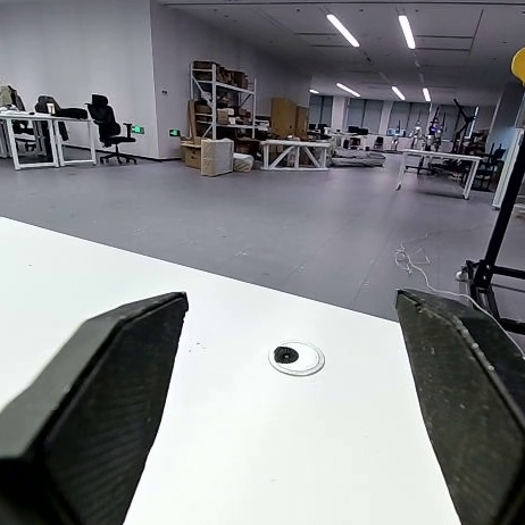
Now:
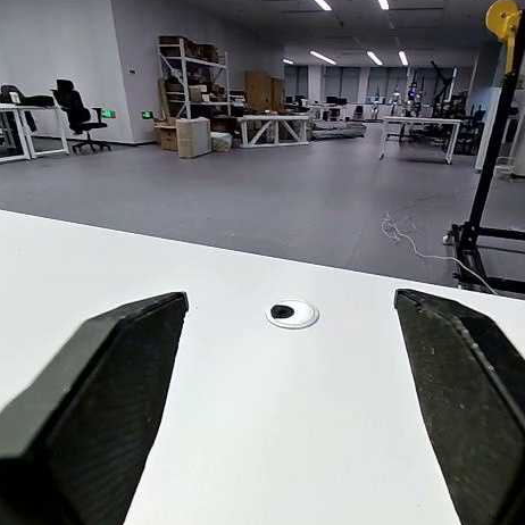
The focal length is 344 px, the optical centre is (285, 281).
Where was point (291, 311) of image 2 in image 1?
[293, 351]
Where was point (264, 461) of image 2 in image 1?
out of view
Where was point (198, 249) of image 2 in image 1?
[206, 275]
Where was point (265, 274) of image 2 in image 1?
[270, 307]
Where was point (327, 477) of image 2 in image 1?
out of view
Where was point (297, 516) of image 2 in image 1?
out of view
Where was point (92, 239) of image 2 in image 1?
[103, 256]
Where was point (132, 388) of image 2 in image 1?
on the gripper
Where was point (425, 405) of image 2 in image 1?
on the gripper
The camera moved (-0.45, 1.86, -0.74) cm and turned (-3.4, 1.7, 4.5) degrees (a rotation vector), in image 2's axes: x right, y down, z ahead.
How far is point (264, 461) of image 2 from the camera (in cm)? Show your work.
In image 1: out of view, so can't triangulate
Depth ≈ 22.3 cm
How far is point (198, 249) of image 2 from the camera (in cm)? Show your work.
In image 1: (206, 275)
Lens distortion: small
With the camera's turn undone = (206, 275) rotated by (3.4, -1.7, -4.5) degrees = (194, 261)
Shift in y = 261 - 249 = 12 px
Pixels from centre = 261 - 281 = -20 px
Depth = (focal length · move down - pixels from centre · move ahead) / shift = (344 · 1.86 - (-20) · (-0.74)) / 12 = (639.84 - 14.8) / 12 = 625.04 / 12 = 52.1 cm
